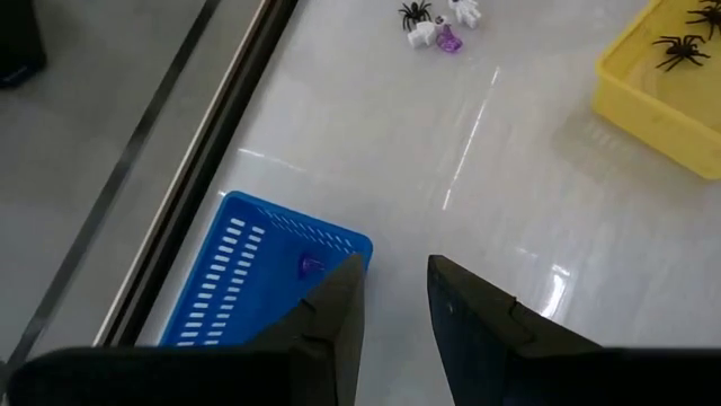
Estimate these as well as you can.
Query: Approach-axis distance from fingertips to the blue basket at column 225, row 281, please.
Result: 5.4 inches
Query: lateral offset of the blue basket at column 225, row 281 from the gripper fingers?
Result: left by 4.5 inches
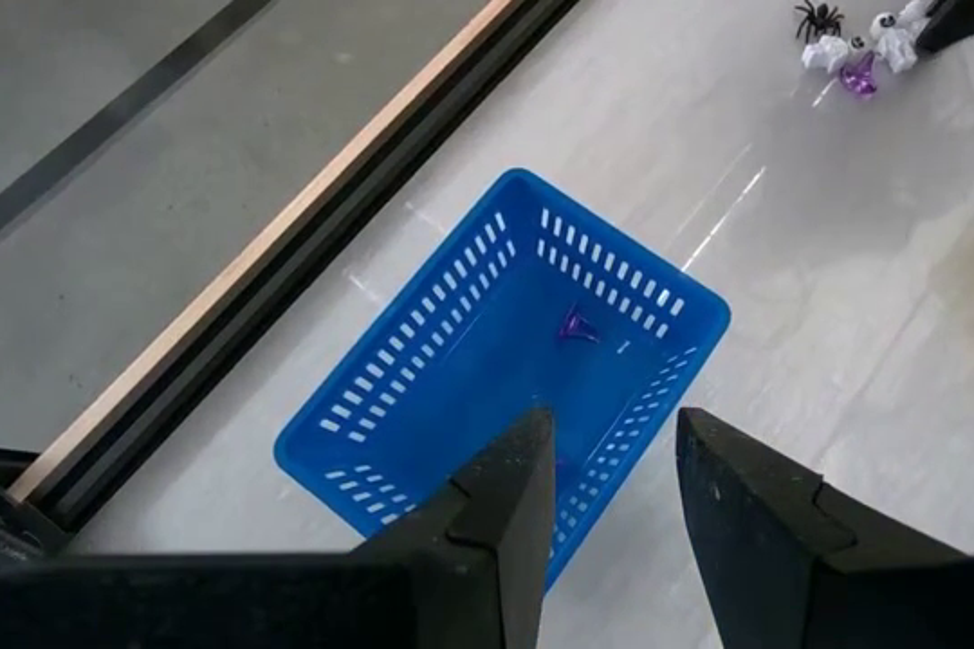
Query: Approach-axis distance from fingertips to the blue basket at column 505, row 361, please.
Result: 6.5 inches
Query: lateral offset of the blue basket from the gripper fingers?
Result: left by 1.5 inches
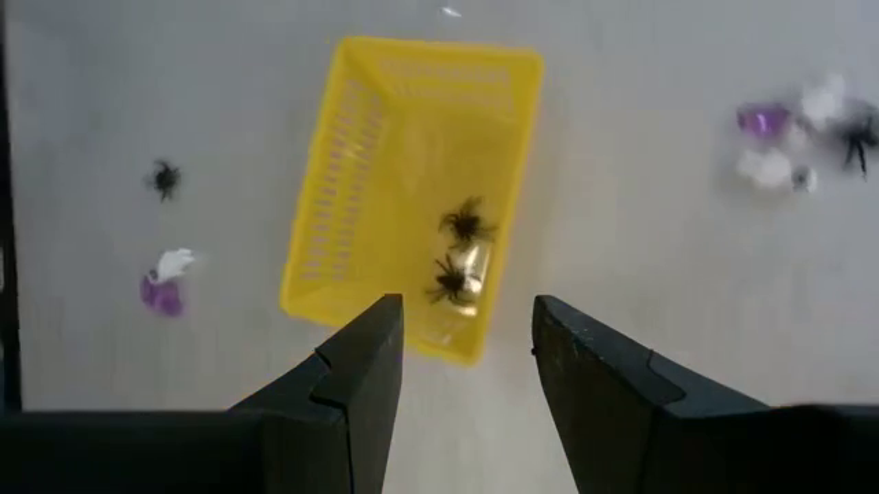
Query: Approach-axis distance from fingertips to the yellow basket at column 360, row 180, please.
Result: 7.0 inches
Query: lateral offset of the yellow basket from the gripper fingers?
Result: left by 2.3 inches
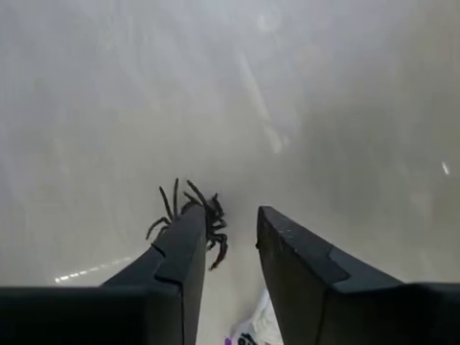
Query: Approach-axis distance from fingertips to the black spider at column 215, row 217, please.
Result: 0.7 inches
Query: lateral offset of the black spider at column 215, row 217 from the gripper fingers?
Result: left by 0.3 inches
